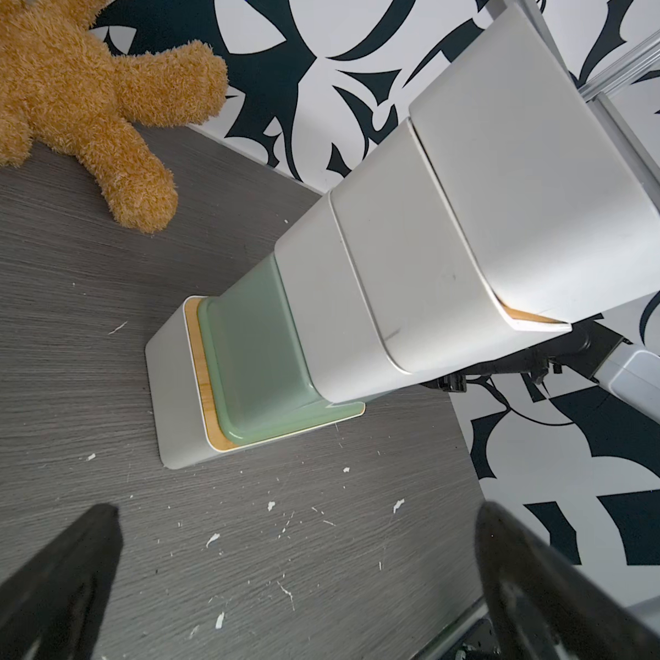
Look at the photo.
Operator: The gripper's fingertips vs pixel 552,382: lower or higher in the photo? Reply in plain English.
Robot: The gripper's fingertips are lower in the photo.
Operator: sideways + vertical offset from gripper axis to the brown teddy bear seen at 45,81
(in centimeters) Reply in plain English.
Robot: I'd say 23.0 centimeters left and 11.8 centimeters up.
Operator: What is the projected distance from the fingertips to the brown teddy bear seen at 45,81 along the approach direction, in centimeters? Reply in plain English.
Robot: 34.2 centimeters along the approach axis.
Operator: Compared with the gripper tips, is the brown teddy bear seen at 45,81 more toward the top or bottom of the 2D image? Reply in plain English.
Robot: The brown teddy bear seen at 45,81 is closer to the top edge than the gripper tips.
